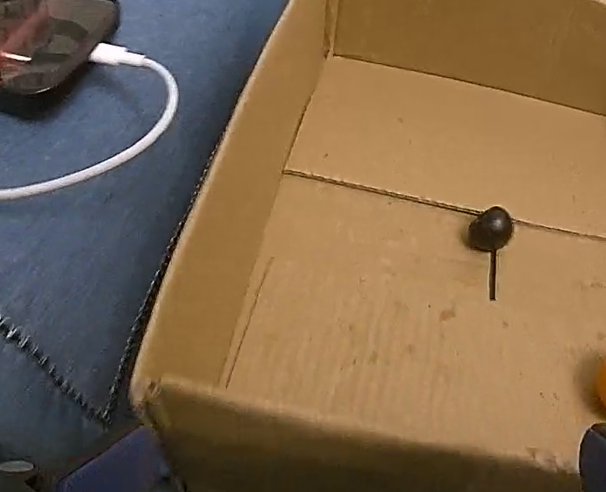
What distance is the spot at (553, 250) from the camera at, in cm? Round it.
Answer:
Around 37 centimeters.
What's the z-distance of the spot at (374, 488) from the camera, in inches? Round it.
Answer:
Roughly 9 inches.
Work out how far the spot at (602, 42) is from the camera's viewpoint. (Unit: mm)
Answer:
I'd estimate 409 millimeters.
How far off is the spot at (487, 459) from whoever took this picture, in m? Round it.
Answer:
The depth is 0.19 meters.
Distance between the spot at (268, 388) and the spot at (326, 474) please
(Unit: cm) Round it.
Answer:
That's roughly 10 centimeters.
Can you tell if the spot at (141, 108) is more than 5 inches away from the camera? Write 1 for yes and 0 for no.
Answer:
1
